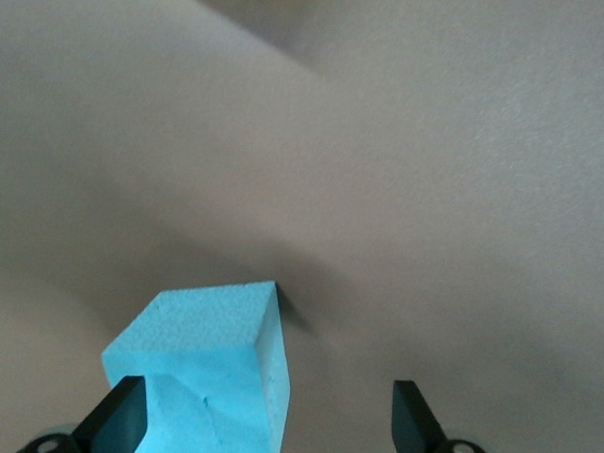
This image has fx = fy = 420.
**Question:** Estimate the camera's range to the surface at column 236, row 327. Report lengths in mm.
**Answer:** Approximately 158 millimetres.

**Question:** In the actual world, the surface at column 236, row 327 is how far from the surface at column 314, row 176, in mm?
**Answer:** roughly 72 millimetres

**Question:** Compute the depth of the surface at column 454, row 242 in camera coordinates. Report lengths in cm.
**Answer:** The camera is 18.8 centimetres from the surface at column 454, row 242.

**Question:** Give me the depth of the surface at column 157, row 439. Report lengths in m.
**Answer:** Roughly 0.154 metres.

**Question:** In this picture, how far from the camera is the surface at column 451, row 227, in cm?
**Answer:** That's 18.7 centimetres.

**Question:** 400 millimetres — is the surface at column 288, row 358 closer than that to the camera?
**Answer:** yes

